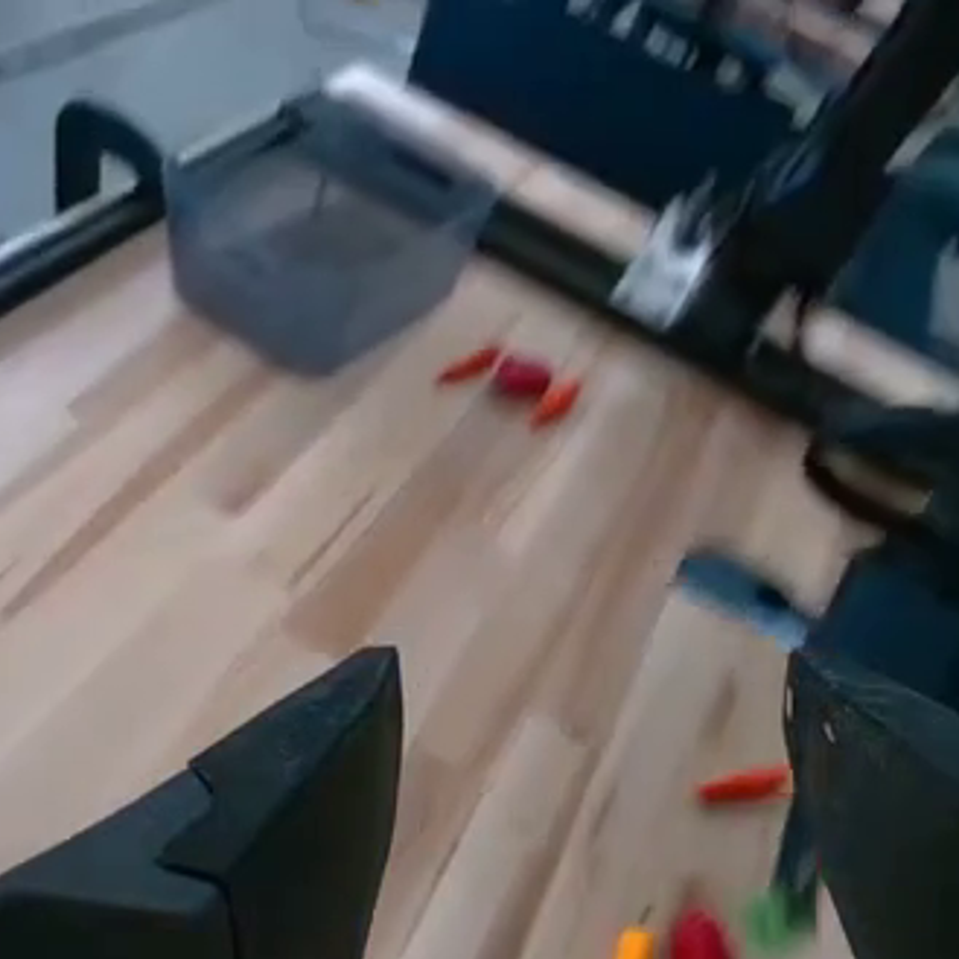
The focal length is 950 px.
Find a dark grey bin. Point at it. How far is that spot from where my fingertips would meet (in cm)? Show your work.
Where the fingertips would meet: pixel (606, 697), depth ≈ 11.0 cm
Dark grey bin: pixel (327, 217), depth ≈ 69.9 cm
Ahead = object depth − fingertip depth = 69.9 − 11.0 = 58.9 cm
Right of the fingertips ≈ -15.2 cm
Down from the fingertips ≈ -25.3 cm
Straight-line distance = √(ahead² + right² + down²) = √(58.9² + (-15.2)² + (-25.3)²) = 65.9 cm
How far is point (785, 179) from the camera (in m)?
0.597
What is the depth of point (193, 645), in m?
0.441
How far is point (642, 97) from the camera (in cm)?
159.1
